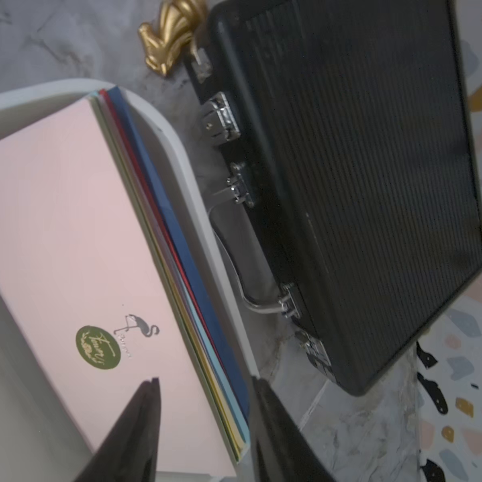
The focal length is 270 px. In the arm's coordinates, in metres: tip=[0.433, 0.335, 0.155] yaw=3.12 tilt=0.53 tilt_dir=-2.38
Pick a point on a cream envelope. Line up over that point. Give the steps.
Cream envelope: at (35, 198)
Spot straight below the gripper: (167, 328)
Offset right in the picture ≈ -0.061 m
Offset up in the picture ≈ 0.064 m
Picture right, in the arm's axes = (cos(yaw), sin(yaw)) = (cos(3.12), sin(3.12)) = (-1.000, 0.022)
Picture up, in the arm's axes = (-sin(yaw), cos(yaw)) = (-0.022, -1.000)
Move = offset right × picture right + offset up × picture up = -0.061 × (-1.000, 0.022) + 0.064 × (-0.022, -1.000) = (0.060, -0.065) m
Goal = tip + move = (0.433, 0.335) + (0.060, -0.065) = (0.493, 0.270) m
Distance to move = √(0.060² + (-0.065)²) = 0.088 m
Already lined up (within 0.02 m)? 0.088 ≥ 0.02, so no
